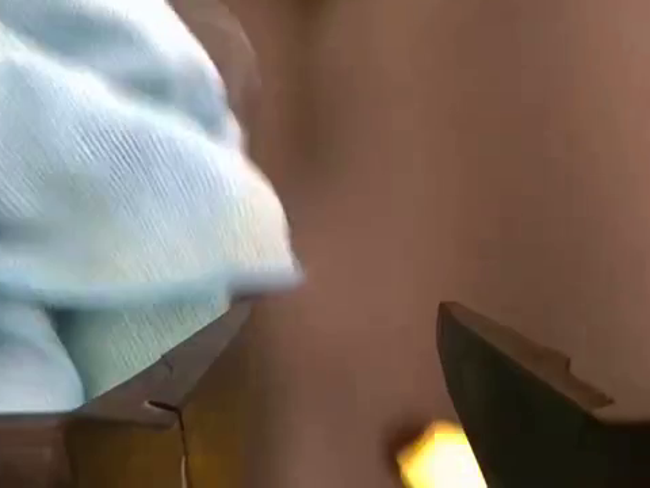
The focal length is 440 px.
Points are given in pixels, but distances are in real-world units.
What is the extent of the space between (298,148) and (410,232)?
94 mm

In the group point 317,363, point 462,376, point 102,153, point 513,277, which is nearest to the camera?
point 462,376

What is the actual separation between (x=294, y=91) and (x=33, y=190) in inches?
8.05

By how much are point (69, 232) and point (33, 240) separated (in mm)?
12

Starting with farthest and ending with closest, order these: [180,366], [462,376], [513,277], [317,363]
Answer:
[513,277] > [317,363] > [462,376] > [180,366]

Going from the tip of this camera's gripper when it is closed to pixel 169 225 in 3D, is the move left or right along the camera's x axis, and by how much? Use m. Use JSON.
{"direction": "left", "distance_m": 0.058}

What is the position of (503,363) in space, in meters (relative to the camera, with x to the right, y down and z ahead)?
(0.031, 0.021, 0.077)

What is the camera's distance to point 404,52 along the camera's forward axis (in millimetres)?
327

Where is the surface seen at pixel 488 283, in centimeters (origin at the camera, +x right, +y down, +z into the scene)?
(11.0, 2.7, 30.0)

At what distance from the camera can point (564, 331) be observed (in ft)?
0.994

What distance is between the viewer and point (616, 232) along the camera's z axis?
328mm

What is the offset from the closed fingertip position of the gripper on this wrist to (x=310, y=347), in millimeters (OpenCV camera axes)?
(-15, 45, 159)

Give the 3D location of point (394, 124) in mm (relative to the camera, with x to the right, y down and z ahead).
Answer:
(49, -85, 313)

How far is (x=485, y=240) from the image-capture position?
1.006 ft

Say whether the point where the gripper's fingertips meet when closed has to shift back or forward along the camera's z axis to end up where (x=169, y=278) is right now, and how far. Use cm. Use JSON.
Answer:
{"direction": "forward", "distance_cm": 3.7}

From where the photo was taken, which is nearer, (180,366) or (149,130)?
(180,366)

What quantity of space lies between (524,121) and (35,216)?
324mm

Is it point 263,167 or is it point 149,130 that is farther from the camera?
point 263,167

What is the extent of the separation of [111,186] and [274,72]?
19.5cm

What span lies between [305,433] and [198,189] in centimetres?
17.5

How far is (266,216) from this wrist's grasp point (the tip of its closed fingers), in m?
0.057

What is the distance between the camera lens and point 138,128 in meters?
0.140

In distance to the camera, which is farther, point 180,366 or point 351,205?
point 351,205

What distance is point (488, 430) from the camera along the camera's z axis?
0.270 feet

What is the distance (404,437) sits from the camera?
268 millimetres

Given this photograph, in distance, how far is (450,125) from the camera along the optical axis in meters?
0.321

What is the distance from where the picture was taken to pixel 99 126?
138mm
